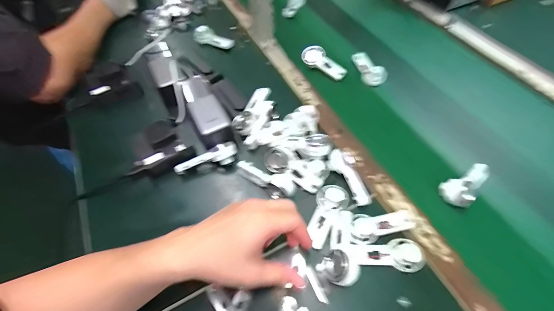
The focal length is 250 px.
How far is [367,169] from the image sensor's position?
1.336 feet

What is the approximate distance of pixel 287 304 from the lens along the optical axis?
30.6 cm

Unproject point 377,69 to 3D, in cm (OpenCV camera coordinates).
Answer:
(20.3, -17.5, 50.6)

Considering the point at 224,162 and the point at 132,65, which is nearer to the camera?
the point at 224,162

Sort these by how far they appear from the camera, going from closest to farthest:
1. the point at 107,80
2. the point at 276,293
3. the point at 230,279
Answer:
the point at 230,279 → the point at 276,293 → the point at 107,80

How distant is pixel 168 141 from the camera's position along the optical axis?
387mm

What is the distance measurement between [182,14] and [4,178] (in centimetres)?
62.2

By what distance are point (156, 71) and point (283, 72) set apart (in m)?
0.265

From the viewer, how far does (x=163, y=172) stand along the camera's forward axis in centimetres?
39.4

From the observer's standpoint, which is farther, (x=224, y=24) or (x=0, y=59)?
(x=224, y=24)

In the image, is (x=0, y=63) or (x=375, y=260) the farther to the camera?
(x=0, y=63)

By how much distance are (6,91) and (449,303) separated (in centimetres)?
79.8

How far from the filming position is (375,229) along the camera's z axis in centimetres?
34.4

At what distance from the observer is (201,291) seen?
0.317m

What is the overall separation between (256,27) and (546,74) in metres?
0.617

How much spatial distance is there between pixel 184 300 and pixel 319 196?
0.735 feet

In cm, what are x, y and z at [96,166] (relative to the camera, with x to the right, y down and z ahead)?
(-31.1, 1.9, 42.9)

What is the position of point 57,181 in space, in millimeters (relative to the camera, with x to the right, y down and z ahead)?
(-624, 74, 710)

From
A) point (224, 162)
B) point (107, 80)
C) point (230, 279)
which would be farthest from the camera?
point (107, 80)

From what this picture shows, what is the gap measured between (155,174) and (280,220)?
0.238m

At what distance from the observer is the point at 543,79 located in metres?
0.513

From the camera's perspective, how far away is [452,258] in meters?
0.335

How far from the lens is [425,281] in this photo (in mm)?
316
